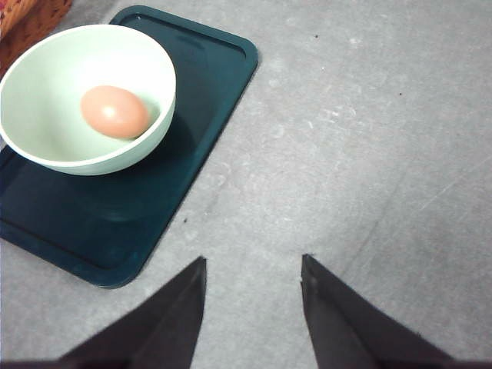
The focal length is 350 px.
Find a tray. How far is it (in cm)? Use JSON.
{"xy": [98, 226], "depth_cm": 28.2}
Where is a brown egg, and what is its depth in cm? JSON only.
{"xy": [111, 109], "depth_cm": 28.4}
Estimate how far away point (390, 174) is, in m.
0.306
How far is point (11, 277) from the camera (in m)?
0.268
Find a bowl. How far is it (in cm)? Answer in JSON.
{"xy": [43, 126], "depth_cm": 29.0}
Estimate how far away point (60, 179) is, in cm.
30.0
